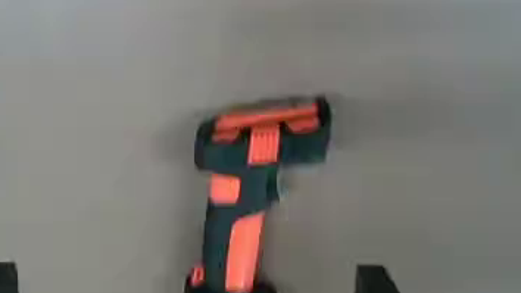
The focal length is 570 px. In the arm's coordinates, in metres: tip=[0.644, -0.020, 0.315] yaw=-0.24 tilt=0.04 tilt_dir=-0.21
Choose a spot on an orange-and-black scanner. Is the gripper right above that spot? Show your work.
Orange-and-black scanner: pixel (242, 146)
Where the gripper would land: (203, 101)
Offset right in the image ≈ 0.029 m
Offset up in the image ≈ -0.025 m
Image right, in the arm's axes = (cos(yaw), sin(yaw)) = (cos(-0.24), sin(-0.24)) = (0.971, -0.238)
Image up, in the arm's axes = (-sin(yaw), cos(yaw)) = (0.238, 0.971)
Move = offset right × image right + offset up × image up = 0.029 × (0.971, -0.238) + (-0.025) × (0.238, 0.971) = (0.022, -0.031) m
Goal = tip + move = (0.644, -0.020) + (0.022, -0.031) = (0.666, -0.051) m
Length of the move = √(0.022² + (-0.031)²) = 0.038 m
Lined up (within 0.02 m)? 0.038 ≥ 0.02, so no
